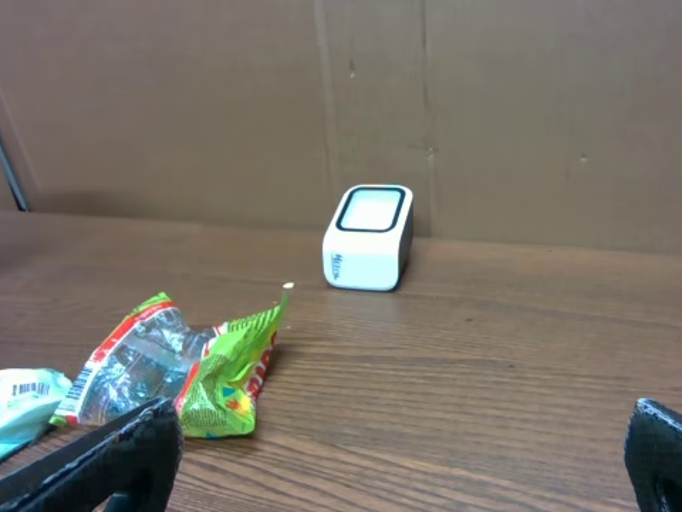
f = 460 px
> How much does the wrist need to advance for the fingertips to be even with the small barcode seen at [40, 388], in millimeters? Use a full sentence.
The fingertips would come level with the small barcode seen at [40, 388] after a forward move of 198 millimeters.
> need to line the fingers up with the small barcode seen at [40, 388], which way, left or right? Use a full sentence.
Relative to the gripper, the small barcode seen at [40, 388] is on the left.
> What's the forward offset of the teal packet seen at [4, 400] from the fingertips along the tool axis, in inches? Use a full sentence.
The approach depth from the fingertips to the teal packet seen at [4, 400] is about 7.3 inches.
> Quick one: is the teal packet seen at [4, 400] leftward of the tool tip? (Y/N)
Y
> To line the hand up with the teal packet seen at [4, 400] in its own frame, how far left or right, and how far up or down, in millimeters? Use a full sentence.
The alignment correction needed for the teal packet seen at [4, 400] in gripper coordinates is 290 millimeters left and 164 millimeters down.
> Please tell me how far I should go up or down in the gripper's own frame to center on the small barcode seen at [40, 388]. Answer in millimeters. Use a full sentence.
The up/down offset of the small barcode seen at [40, 388] from the tool axis, in the gripper frame, is 166 millimeters down.
